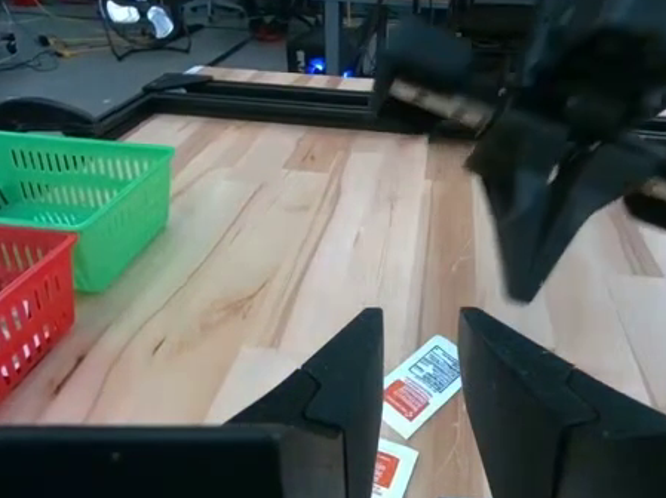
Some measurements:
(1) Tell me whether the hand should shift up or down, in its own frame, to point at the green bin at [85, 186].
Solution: Down.
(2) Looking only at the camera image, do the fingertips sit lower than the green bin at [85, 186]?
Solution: Yes.
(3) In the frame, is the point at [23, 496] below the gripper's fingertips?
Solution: Yes.
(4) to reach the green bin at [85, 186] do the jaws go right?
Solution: No.
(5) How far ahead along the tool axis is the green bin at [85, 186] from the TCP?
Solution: 0.258 meters.
